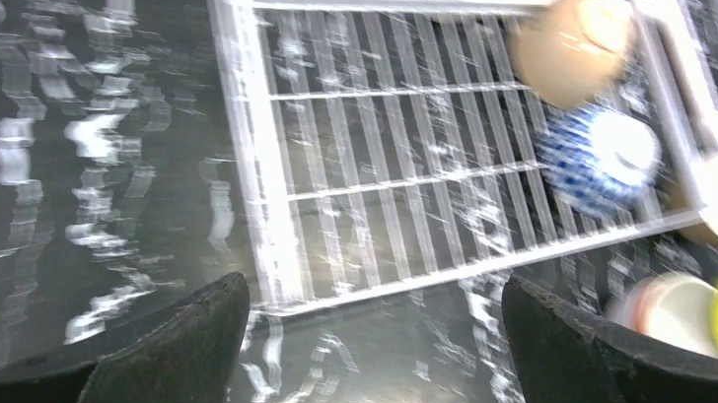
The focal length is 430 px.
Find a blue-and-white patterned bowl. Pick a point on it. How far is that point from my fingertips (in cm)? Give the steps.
Where the fingertips would meet: pixel (374, 281), depth ~ 14.9 cm
Blue-and-white patterned bowl: pixel (599, 153), depth ~ 38.3 cm
Forward = object depth - fingertip depth = 38.3 - 14.9 = 23.4 cm
Right of the fingertips ~ 19.9 cm
Down from the fingertips ~ -8.8 cm
Total distance = sqrt(forward**2 + right**2 + down**2) = sqrt(23.4**2 + 19.9**2 + (-8.8)**2) = 32.0 cm
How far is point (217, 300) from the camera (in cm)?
12.1
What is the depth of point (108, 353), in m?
0.078
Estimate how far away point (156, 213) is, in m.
0.334
